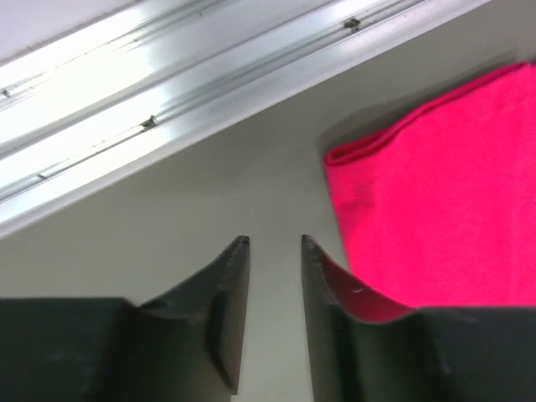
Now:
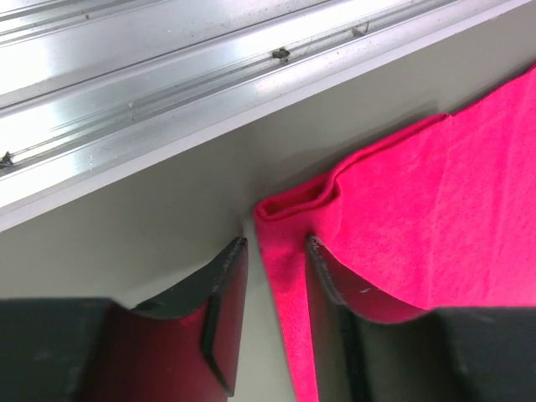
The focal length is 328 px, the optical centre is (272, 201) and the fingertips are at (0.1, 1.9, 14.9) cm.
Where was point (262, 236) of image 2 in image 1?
[330, 180]
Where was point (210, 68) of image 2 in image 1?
[291, 41]
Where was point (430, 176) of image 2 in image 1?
[507, 128]
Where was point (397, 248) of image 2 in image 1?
[472, 203]
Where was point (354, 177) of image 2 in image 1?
[419, 130]
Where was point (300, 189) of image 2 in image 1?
[365, 140]
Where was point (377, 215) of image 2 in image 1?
[446, 167]
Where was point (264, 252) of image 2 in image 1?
[332, 195]
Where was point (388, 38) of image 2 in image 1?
out of view
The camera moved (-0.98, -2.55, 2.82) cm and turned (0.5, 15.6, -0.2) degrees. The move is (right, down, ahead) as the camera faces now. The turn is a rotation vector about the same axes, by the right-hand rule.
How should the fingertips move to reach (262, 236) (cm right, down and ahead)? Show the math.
Same point in image 1: (330, 180)
Lens distortion: small
With the camera's turn undone = (330, 180) rotated by (-0.5, -15.6, 0.2) degrees = (240, 183)
Disparity in y = 183 - 236 = -53 px
Pixels from centre = 183 - 201 = -18 px
Depth = (focal length * move down - pixels from centre * move ahead) / disparity = (328 * (-2.55) - (-18) * 2.82) / (-53) = (-836.4 - (-50.76)) / (-53) = -785.64 / (-53) = 14.8 cm
Right of the camera = (x - centre x) * depth / focal length = (262 - 272) * 14.8 / 328 = -0.5 cm
Down from the camera = (y - centre y) * depth / focal length = (236 - 201) * 14.8 / 328 = 1.6 cm
Offset = (right, down, depth) - fingertips = (-0.5, 1.6, 14.8) - (0.1, 1.9, 14.9) = (-0.6, -0.3, -0.1) cm
If I closed now, would that point be between the fingertips? yes
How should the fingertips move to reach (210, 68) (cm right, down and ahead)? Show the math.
Same point in image 1: (291, 41)
Lens distortion: small
With the camera's turn undone = (291, 41) rotated by (-0.5, -15.6, 0.2) degrees = (201, 41)
Disparity in y = 41 - 68 = -27 px
Pixels from centre = 41 - 201 = -160 px
Depth = (focal length * move down - pixels from centre * move ahead) / disparity = (328 * (-2.55) - (-160) * 2.82) / (-27) = (-836.4 - (-451.2)) / (-27) = -385.2 / (-27) = 14.3 cm
Right of the camera = (x - centre x) * depth / focal length = (210 - 272) * 14.3 / 328 = -2.7 cm
Down from the camera = (y - centre y) * depth / focal length = (68 - 201) * 14.3 / 328 = -5.8 cm
Offset = (right, down, depth) - fingertips = (-2.7, -5.8, 14.3) - (0.1, 1.9, 14.9) = (-2.8, -7.7, -0.6) cm
If I closed now, would that point be between the fingertips? no
